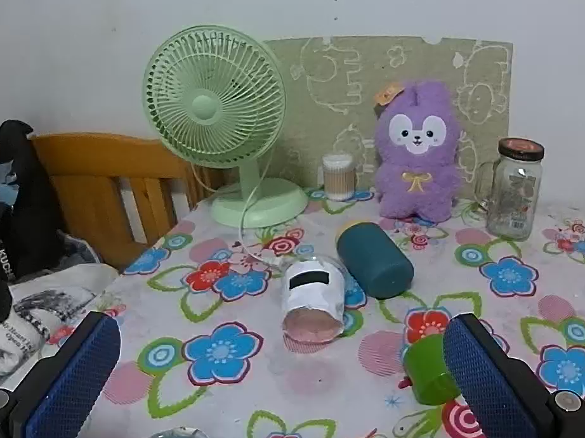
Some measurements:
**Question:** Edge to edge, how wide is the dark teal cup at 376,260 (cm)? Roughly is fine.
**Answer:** 6 centimetres

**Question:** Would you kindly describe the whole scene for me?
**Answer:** A table with a colourful flower-patterned cover stands against a pale wall, holding a green fan, a purple plush toy, a glass jar with a handle and several cup-like items. A wooden chair or bench back and some dark and light fabric are on the left. Two dark blue gripper fingers show at the bottom corners.

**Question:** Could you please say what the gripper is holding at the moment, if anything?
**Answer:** Nothing, it appears empty.

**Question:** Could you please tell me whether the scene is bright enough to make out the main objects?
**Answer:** Yes, the light is a little dim and soft, but the main objects can be made out.

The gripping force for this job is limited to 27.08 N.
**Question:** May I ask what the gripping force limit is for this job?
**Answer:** 27.08 N

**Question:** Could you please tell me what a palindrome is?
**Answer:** A palindrome is a word or phrase that reads the same forwards and backwards, such as "level".

